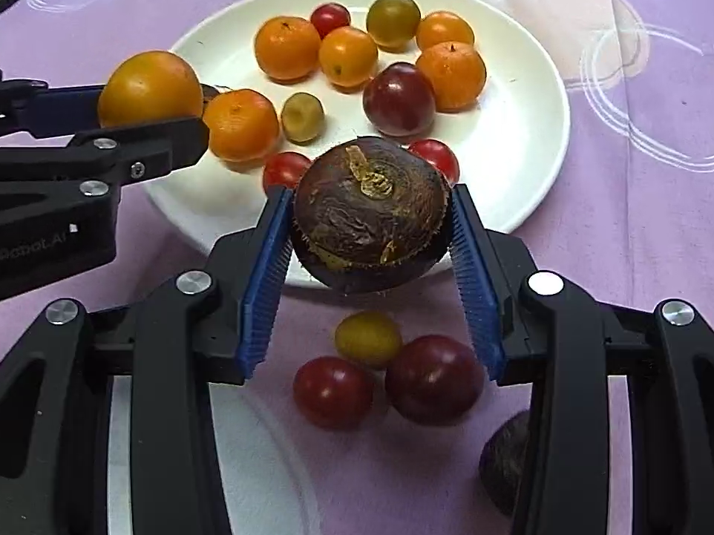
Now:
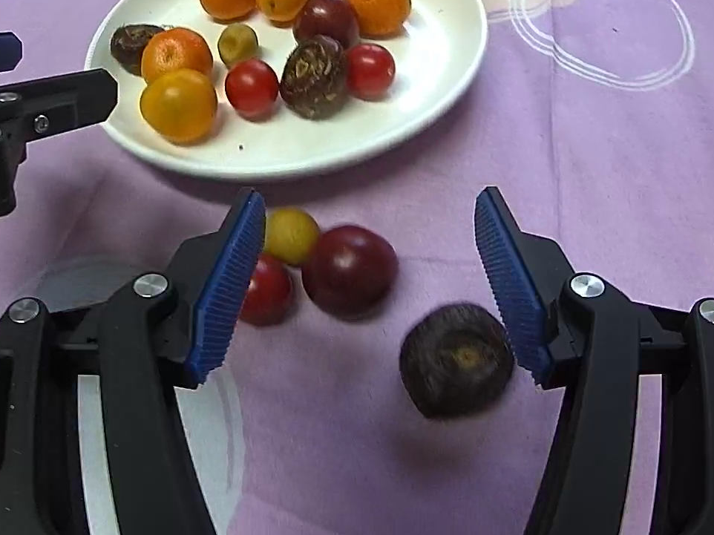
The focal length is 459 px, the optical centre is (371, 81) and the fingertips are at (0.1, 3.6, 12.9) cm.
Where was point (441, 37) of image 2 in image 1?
[516, 111]
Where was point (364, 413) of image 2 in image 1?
[442, 511]
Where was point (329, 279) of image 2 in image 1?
[413, 389]
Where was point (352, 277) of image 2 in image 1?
[436, 389]
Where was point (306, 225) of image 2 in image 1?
[390, 331]
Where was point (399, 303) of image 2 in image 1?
[483, 413]
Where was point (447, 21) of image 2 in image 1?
[521, 93]
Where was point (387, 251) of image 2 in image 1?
[473, 362]
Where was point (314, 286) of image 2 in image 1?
[397, 394]
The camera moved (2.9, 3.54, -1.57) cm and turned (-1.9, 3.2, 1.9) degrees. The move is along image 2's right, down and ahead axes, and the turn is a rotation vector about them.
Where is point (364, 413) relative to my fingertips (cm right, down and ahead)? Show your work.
In image 1: (442, 511)
Lens distortion: too large to triangulate
Estimated depth: about 14.1 cm
Right of the camera: about -0.2 cm
Down from the camera: about 12.6 cm
Offset = (right, down, depth) - fingertips = (-0.2, 12.6, 14.1) - (0.1, 3.6, 12.9) = (-0.3, 9.0, 1.2) cm
If I closed now, would that point be between the fingertips? no
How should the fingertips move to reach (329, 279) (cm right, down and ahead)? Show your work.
In image 1: (413, 389)
Lens distortion: too large to triangulate
Estimated depth: about 15.8 cm
Right of the camera: about -1.6 cm
Down from the camera: about 7.3 cm
Offset = (right, down, depth) - fingertips = (-1.6, 7.3, 15.8) - (0.1, 3.6, 12.9) = (-1.7, 3.7, 2.9) cm
If I closed now, would that point be between the fingertips? no
